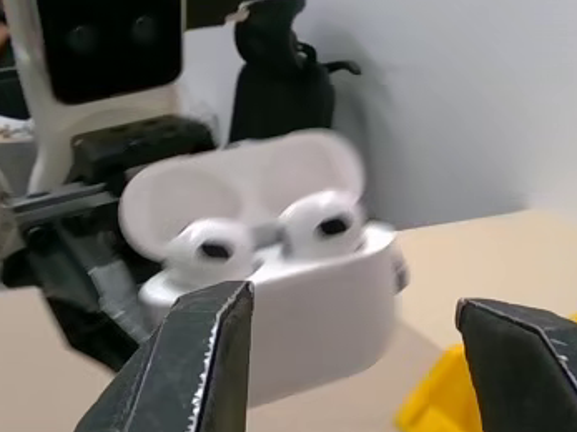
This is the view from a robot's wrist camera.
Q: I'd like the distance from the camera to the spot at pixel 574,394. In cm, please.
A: 6.5
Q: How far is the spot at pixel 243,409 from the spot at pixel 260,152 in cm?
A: 10.7
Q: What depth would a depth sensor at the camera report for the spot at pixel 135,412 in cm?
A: 6.2
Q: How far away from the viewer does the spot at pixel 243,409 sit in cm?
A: 8.3
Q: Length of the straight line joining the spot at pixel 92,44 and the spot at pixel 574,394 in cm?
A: 15.9
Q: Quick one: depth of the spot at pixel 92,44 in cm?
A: 18.5
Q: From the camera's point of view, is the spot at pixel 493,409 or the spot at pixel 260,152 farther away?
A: spot at pixel 260,152
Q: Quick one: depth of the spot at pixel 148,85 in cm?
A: 19.6
